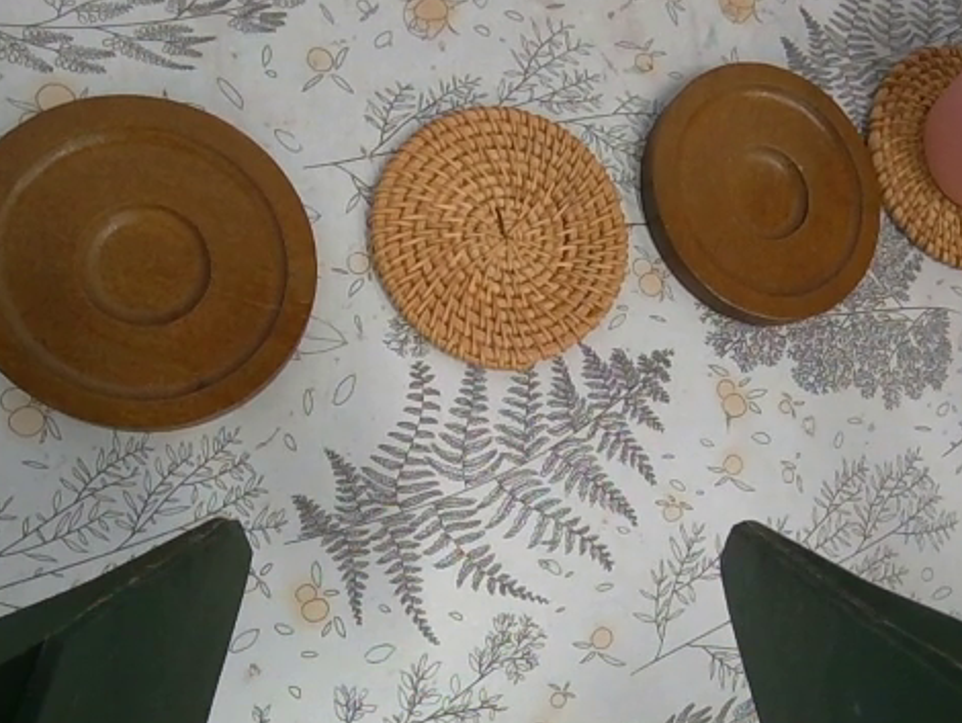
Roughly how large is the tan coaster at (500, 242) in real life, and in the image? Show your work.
Physical span: about 9.4 cm
Edges: (406, 143), (590, 327)
Span in pixels = sqrt((590 - 406)^2 + (327 - 143)^2) = 260 px
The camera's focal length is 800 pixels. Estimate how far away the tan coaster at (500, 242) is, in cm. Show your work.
Distance = focal length * physical span / span in pixels = 800 * 9.4 / 260 = 28.9 cm
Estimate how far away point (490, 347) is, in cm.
29.0
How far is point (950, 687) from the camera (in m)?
0.08
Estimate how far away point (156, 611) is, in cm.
11.1
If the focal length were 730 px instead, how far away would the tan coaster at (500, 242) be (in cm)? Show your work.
Distance = focal length * physical span / span in pixels = 730 * 9.4 / 260 = 26.4 cm
